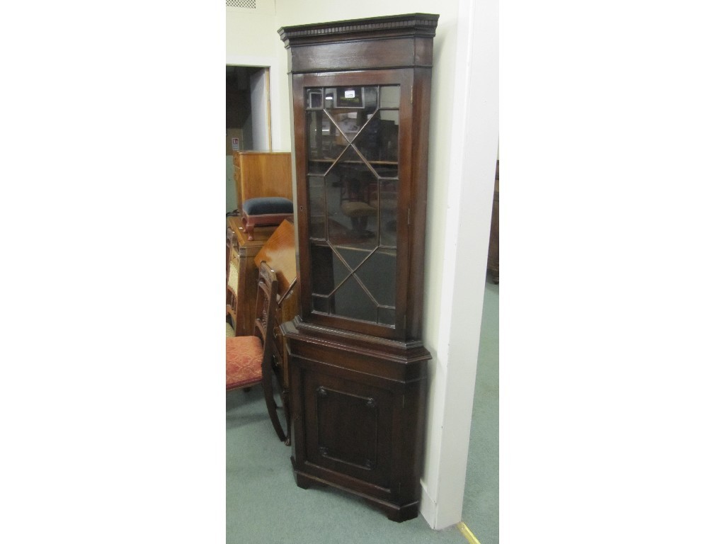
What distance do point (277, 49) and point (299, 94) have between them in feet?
6.62

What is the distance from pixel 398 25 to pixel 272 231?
185 centimetres

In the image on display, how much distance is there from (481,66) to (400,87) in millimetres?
263

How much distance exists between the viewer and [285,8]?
126 inches

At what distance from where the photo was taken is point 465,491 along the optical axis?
2.13 meters

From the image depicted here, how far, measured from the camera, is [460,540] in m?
1.87

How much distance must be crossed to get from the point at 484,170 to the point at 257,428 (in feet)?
6.00

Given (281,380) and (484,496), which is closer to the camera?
(484,496)

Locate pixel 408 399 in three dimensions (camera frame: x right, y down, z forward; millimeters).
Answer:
(172, 481, 1815)

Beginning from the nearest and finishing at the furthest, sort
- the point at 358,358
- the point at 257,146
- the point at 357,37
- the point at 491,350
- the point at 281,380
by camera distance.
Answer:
the point at 357,37 < the point at 358,358 < the point at 281,380 < the point at 491,350 < the point at 257,146

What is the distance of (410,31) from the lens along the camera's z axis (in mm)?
1454

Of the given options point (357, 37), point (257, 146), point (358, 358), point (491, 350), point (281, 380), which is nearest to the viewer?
point (357, 37)

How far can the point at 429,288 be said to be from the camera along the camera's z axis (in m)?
1.78

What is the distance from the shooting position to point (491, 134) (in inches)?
58.1

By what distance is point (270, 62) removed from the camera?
3463mm

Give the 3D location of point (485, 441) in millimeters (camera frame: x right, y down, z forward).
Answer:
(631, 871, 2477)

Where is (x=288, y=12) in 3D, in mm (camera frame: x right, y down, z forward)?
(-485, -1699, 3156)

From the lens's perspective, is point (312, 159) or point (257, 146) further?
point (257, 146)

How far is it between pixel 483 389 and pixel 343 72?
211 centimetres

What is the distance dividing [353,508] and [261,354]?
2.97 ft

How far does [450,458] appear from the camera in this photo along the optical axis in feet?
6.07

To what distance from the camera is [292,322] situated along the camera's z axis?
204 cm

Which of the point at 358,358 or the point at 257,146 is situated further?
the point at 257,146
